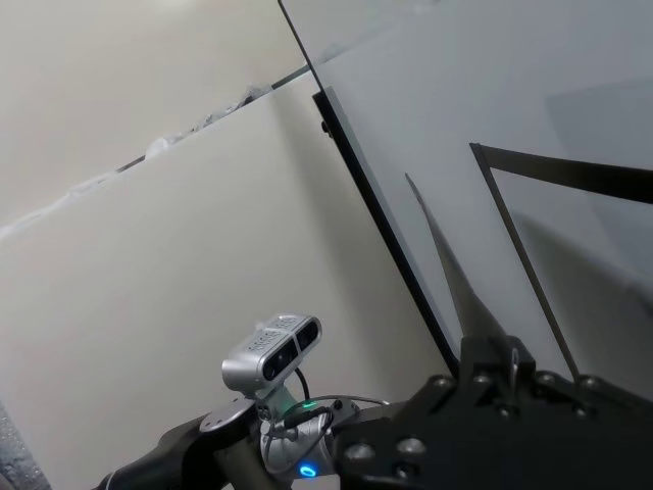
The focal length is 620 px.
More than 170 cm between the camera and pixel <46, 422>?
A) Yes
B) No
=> B) No
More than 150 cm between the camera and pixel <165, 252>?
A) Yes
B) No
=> B) No
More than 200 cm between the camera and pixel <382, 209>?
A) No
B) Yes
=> A) No
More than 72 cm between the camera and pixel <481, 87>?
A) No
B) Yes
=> A) No
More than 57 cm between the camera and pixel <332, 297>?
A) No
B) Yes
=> B) Yes
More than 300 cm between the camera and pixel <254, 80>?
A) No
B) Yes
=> A) No
